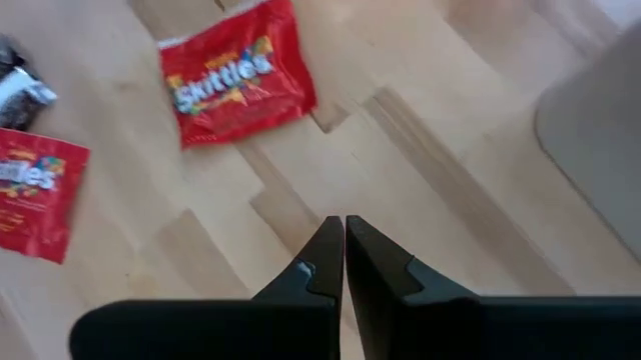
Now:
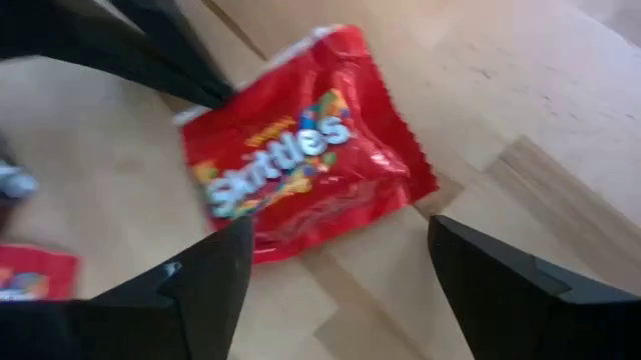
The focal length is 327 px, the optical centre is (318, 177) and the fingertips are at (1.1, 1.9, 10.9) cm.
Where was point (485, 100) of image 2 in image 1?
[367, 59]
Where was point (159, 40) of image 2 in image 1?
out of view
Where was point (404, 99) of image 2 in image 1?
[310, 49]
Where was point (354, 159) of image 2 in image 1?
[272, 84]
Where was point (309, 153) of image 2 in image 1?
[244, 76]
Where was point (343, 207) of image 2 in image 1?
[262, 113]
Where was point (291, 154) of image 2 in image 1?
[233, 76]
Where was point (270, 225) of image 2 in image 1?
[214, 120]
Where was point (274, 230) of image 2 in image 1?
[216, 124]
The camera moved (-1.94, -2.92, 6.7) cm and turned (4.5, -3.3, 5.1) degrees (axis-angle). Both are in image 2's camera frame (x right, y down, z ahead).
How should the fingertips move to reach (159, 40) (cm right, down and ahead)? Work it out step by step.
Match in image 1: out of view, so can't triangulate
Depth ≈ 11.8 cm
Right of the camera = (x − centre x) × depth ÷ focal length = (159 − 318) × 11.8 ÷ 327 = -5.7 cm
Down from the camera = (y − centre y) × depth ÷ focal length = (40 − 177) × 11.8 ÷ 327 = -4.9 cm
From the fingertips = (right, down, depth) − fingertips = (-5.7, -4.9, 11.8) − (1.1, 1.9, 10.9) = (-6.8, -6.8, 0.9) cm
Between the fingers? no
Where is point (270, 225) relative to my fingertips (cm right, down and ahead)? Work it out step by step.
Match in image 1: (214, 120)
Lens distortion: small
With the camera's turn undone = (214, 120) rotated by (-4.5, 3.3, -5.1) degrees = (232, 155)
Disparity in y = 155 − 225 = -70 px
Pixels from centre = 155 − 177 = -22 px
Depth = (focal length × move down − pixels from centre × move ahead) ÷ disparity = (327 × (-2.92) − (-22) × 6.7) ÷ (-70) = (-954.84 − (-147.4)) ÷ (-70) = -807.44 ÷ (-70) = 11.5 cm
Right of the camera = (x − centre x) × depth ÷ focal length = (270 − 318) × 11.5 ÷ 327 = -1.7 cm
Down from the camera = (y − centre y) × depth ÷ focal length = (225 − 177) × 11.5 ÷ 327 = 1.7 cm
From the fingertips = (right, down, depth) − fingertips = (-1.7, 1.7, 11.5) − (1.1, 1.9, 10.9) = (-2.8, -0.2, 0.6) cm
Between the fingers? maybe
